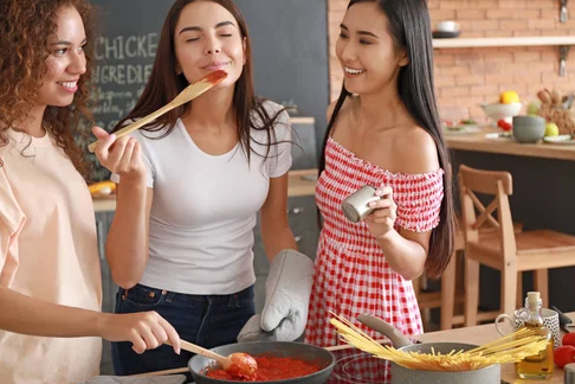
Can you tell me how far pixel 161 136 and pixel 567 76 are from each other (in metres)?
5.07

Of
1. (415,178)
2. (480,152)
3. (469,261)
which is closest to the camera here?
(415,178)

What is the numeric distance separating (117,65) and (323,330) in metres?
3.13

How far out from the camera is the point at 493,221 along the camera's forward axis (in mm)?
4131

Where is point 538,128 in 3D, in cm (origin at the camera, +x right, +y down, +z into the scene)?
(118, -30, 430)

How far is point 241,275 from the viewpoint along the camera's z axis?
2.21 meters

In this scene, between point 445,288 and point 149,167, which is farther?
point 445,288

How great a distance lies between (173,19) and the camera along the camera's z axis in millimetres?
2184

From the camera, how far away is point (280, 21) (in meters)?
5.31

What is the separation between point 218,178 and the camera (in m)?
2.15

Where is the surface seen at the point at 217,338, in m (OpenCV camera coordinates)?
(-0.17, 0.35, 2.19)

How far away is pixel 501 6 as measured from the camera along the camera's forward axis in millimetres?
6284

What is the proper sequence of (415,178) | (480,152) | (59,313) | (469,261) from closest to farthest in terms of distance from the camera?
(59,313), (415,178), (469,261), (480,152)

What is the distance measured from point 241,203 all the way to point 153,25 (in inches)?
120

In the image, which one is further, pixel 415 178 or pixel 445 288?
pixel 445 288

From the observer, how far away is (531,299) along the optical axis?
1.70m

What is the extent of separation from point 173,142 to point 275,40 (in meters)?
3.26

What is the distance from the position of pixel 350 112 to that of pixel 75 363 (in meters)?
0.92

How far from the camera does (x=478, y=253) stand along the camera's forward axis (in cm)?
413

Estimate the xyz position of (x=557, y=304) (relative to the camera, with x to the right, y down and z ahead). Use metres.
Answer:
(1.36, 0.56, 4.63)

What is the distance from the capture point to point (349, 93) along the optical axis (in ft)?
7.58

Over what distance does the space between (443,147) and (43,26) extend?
0.91 m

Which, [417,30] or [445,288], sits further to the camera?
[445,288]
